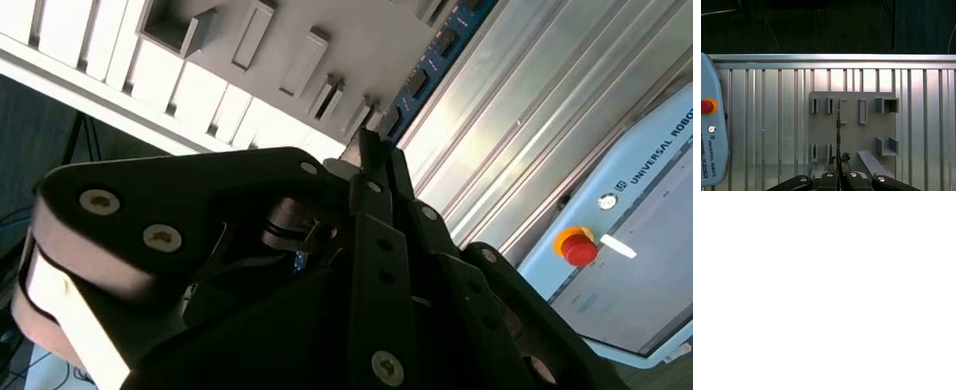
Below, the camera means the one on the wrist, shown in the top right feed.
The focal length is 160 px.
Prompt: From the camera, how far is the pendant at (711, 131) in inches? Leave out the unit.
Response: 13.3

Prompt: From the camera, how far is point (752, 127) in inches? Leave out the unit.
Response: 14.8

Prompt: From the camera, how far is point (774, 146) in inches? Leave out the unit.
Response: 14.9

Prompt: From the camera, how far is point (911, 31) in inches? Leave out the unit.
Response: 48.0

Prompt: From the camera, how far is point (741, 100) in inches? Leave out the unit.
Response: 14.8

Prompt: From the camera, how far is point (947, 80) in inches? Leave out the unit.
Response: 15.4

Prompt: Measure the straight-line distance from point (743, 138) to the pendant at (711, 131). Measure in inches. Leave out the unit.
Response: 2.6

